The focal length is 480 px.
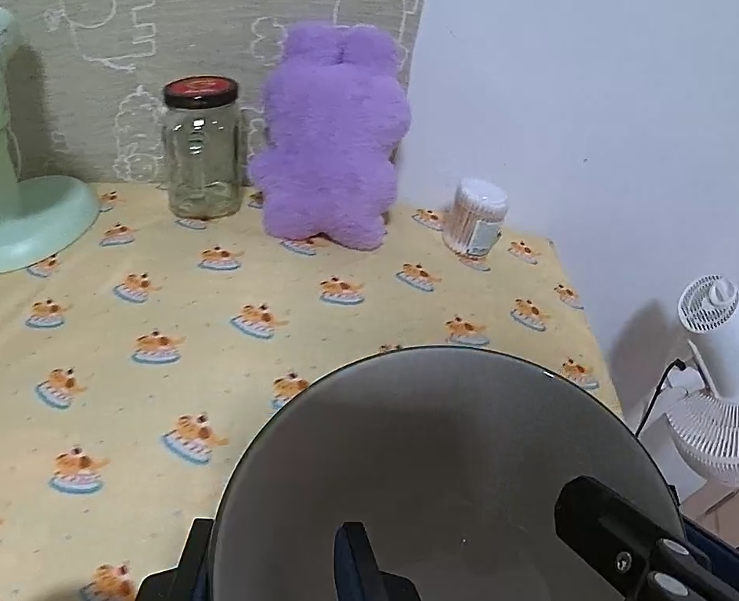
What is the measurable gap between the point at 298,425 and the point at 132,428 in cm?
23.1

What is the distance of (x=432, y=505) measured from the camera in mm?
134

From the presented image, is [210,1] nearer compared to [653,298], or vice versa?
[210,1]

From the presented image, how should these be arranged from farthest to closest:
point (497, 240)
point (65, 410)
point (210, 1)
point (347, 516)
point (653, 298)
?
point (653, 298), point (497, 240), point (210, 1), point (65, 410), point (347, 516)

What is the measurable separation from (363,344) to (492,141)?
30.0 centimetres

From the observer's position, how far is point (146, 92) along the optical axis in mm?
459

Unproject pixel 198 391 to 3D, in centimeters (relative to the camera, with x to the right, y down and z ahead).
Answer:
(-12.1, 6.3, 32.1)

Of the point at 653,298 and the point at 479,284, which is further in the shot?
the point at 653,298

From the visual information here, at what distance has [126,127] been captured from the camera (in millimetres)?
482

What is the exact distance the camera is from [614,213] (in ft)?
1.894

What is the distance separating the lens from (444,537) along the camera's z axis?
133 mm

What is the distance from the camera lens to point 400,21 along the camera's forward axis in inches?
17.04

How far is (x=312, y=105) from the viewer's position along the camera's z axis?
40.9 cm

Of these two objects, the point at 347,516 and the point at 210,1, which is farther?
the point at 210,1

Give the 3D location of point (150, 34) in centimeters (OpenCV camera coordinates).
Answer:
(-20.6, -29.4, 41.6)

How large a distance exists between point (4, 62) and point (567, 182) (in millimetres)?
621

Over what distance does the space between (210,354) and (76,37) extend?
0.391m

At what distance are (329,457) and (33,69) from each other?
22.10 inches

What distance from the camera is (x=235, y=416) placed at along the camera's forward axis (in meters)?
0.311

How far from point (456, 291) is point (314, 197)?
0.158 meters

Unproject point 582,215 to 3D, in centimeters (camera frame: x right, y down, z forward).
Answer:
(27.9, -12.2, 58.2)

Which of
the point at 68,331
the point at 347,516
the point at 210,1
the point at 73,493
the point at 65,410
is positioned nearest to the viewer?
the point at 347,516

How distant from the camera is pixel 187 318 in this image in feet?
1.212
